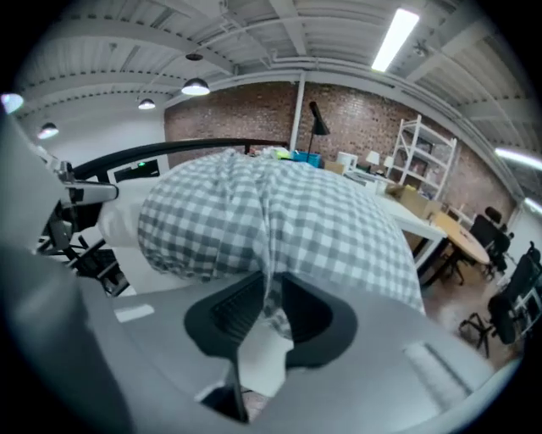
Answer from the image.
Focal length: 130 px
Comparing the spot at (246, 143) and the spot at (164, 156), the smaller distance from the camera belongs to the spot at (246, 143).
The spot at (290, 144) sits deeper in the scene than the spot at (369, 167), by 0.99 m.
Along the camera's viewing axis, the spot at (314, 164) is 1.00 m out.
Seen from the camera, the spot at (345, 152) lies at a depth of 2.34 m.
